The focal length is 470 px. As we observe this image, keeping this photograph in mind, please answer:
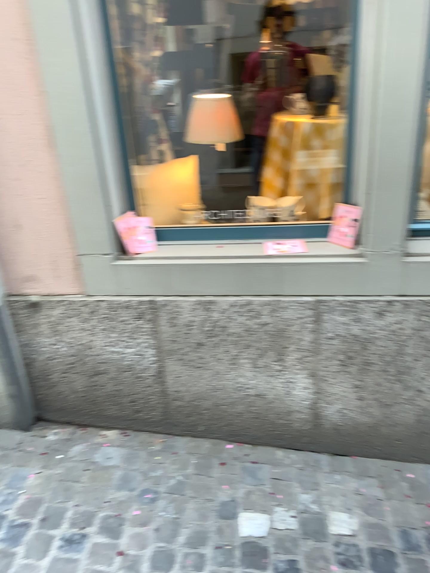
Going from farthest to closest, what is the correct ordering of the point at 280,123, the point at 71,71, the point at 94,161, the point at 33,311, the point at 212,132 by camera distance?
the point at 280,123 > the point at 33,311 > the point at 212,132 > the point at 94,161 > the point at 71,71

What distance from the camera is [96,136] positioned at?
5.42 feet

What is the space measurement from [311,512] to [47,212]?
149 cm

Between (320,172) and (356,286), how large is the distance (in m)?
0.55

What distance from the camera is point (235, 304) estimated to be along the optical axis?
181 cm

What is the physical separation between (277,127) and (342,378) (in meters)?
1.11

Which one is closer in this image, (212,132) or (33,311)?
(212,132)

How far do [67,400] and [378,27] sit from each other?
1.86 metres

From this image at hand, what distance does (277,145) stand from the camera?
6.97 feet

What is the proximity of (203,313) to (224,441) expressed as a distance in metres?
0.61

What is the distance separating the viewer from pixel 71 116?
1.61 meters

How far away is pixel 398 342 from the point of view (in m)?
1.77

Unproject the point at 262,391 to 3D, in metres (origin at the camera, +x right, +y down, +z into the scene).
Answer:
(0.20, 0.46, 1.95)

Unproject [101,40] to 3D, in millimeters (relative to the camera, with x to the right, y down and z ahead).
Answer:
(-383, -811, 1602)

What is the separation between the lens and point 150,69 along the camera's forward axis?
6.40ft

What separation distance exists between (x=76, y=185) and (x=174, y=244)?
0.43 meters

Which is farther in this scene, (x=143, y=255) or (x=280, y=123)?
(x=280, y=123)

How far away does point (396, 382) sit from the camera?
1840mm

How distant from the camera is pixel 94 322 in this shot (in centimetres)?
193

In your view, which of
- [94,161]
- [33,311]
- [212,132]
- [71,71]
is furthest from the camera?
[33,311]

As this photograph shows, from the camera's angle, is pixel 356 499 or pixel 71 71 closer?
pixel 71 71

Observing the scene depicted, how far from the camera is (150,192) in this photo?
6.39ft

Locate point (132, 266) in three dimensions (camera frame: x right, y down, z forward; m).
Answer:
(-0.31, -0.05, 1.82)
